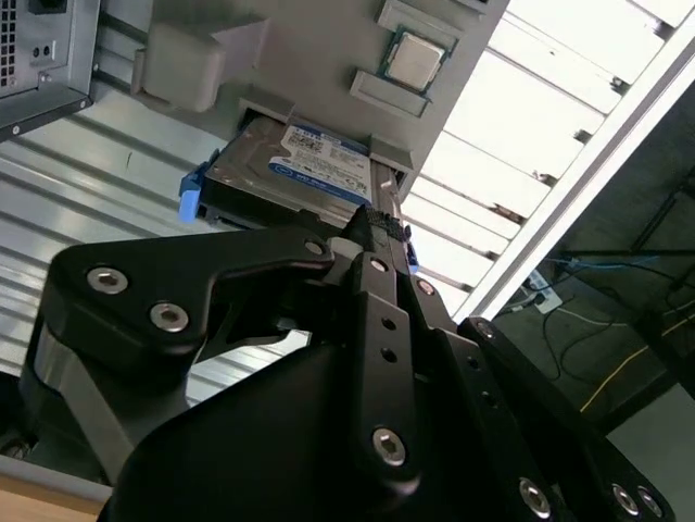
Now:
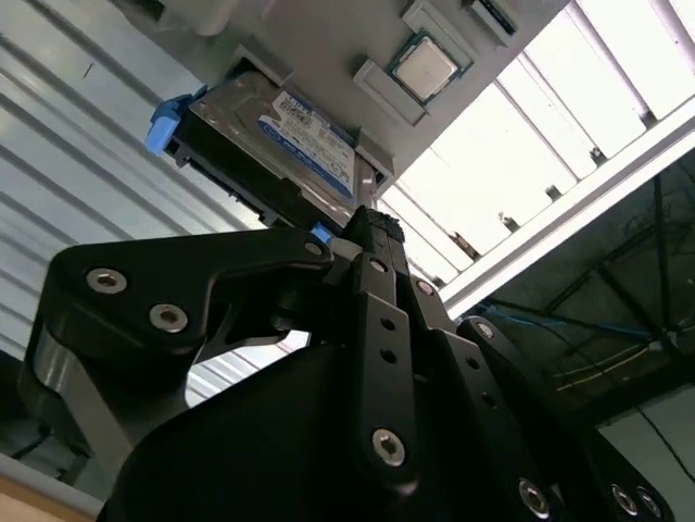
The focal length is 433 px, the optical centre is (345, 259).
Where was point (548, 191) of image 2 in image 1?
[577, 136]
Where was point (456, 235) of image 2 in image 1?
[496, 205]
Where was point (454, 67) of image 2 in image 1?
[441, 51]
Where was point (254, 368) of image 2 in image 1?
hidden
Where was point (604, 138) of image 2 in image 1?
[620, 65]
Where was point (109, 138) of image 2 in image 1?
[160, 210]
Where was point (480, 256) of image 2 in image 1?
[526, 219]
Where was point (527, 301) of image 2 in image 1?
[610, 244]
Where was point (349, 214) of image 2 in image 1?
hidden
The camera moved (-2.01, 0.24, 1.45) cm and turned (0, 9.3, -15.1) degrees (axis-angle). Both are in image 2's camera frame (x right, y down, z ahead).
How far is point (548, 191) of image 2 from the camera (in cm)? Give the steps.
Same point in image 1: (577, 136)
Lens distortion: small
Corrected for the turn = (577, 136) rotated by (0, -9.3, 15.1) degrees = (515, 196)
Parallax in x = 515 - 548 = -33 px
Pixels from centre = 515 - 345 = 170 px
Depth = (focal length × move right - pixels from centre × move ahead) / parallax = (433 × (-2.01) - 170 × 1.45) / (-33) = (-870.33 - 246.5) / (-33) = -1116.83 / (-33) = 33.8 cm
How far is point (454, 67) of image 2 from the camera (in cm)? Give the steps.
Same point in image 1: (441, 51)
Lens distortion: small
Corrected for the turn = (441, 51) rotated by (0, -9.3, 15.1) degrees = (419, 80)
Parallax in x = 419 - 454 = -35 px
Pixels from centre = 419 - 345 = 74 px
Depth = (focal length × move right - pixels from centre × move ahead) / parallax = (433 × (-2.01) - 74 × 1.45) / (-35) = (-870.33 - 107.3) / (-35) = -977.63 / (-35) = 27.9 cm
